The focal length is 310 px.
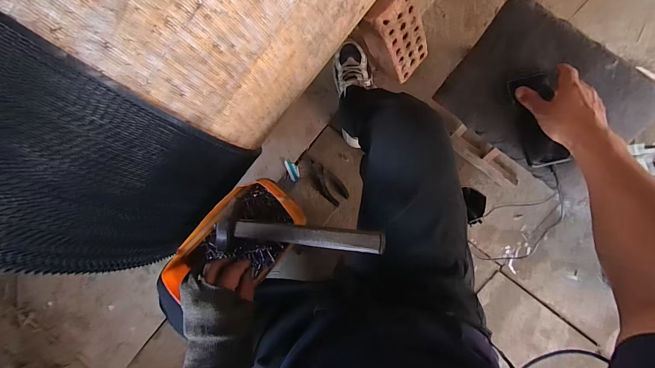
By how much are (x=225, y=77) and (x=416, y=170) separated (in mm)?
259

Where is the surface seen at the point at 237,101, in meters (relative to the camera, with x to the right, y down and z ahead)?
(-0.115, -0.105, 0.390)

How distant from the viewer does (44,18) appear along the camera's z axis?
0.25 m

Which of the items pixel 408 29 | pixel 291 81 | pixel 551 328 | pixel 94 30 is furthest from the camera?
pixel 551 328

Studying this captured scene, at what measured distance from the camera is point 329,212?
0.86m

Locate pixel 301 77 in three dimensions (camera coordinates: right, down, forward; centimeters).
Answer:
(-3.9, -16.4, 47.1)

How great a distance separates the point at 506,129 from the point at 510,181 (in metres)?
0.29

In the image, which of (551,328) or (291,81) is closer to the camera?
(291,81)

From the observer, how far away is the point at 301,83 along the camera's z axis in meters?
0.48

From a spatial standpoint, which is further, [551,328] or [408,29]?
[551,328]

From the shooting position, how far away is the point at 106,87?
0.29 meters

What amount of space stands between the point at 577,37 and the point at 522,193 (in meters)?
0.38

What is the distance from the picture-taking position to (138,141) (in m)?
0.33

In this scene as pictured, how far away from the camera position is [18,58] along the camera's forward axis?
25.0 centimetres

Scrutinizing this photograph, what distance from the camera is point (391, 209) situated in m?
0.41

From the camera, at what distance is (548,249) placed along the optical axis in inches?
31.02

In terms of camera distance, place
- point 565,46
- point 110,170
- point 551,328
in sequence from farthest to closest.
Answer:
point 551,328
point 565,46
point 110,170

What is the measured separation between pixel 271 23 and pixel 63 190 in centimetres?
28.1

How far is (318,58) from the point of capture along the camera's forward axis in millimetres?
479

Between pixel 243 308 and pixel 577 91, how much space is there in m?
0.57

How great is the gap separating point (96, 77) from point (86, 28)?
40 millimetres

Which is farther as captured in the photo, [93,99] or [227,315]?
[227,315]

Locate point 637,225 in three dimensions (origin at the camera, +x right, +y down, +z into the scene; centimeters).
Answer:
(33.6, 4.5, 33.2)
